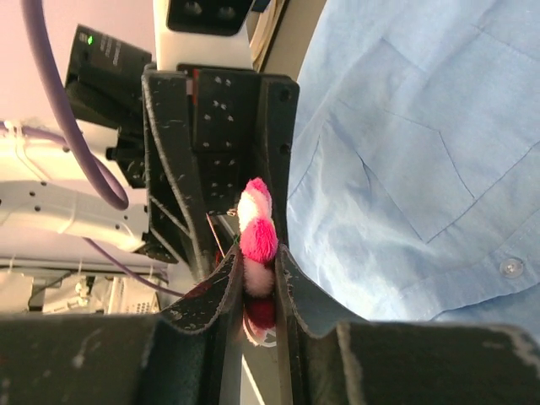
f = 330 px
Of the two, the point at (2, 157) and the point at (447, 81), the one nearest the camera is the point at (447, 81).
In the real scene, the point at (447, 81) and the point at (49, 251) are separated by 872 mm, point to point.
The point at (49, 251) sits 779 mm from the camera.
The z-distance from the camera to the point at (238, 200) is 234 mm.
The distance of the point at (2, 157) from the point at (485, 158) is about 398 mm.
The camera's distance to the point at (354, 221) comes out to 303 mm.
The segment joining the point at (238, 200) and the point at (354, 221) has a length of 123 mm.
